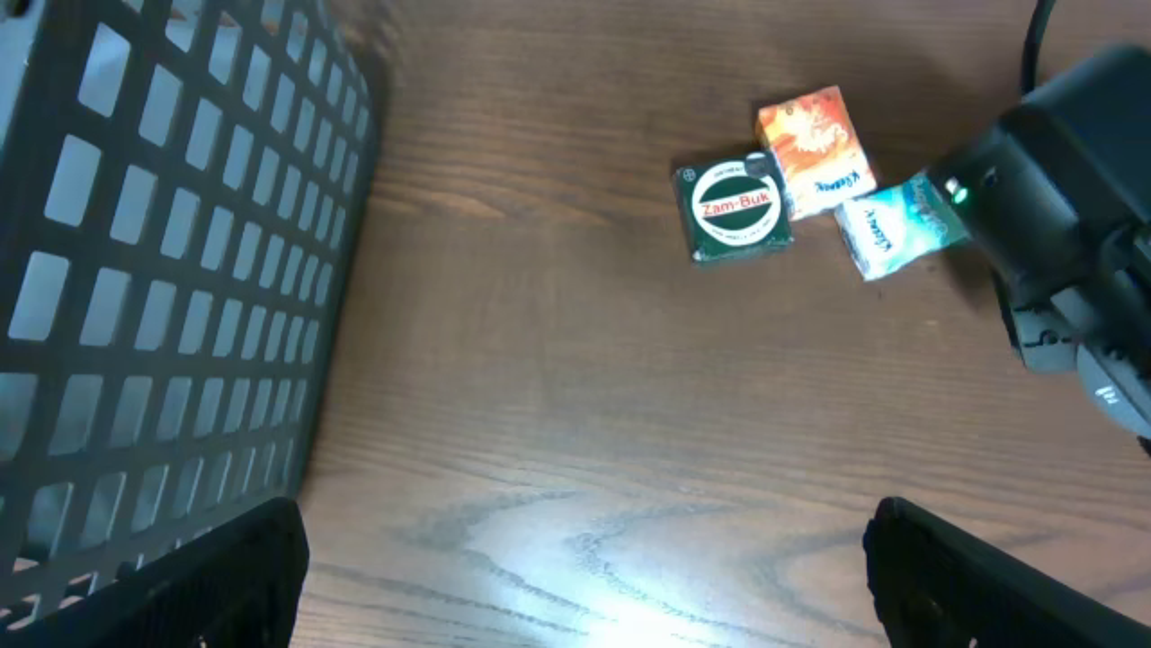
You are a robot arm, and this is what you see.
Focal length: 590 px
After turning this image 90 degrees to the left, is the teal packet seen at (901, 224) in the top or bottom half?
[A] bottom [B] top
[B] top
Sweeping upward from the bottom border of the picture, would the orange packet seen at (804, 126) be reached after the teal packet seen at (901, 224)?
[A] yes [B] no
[A] yes
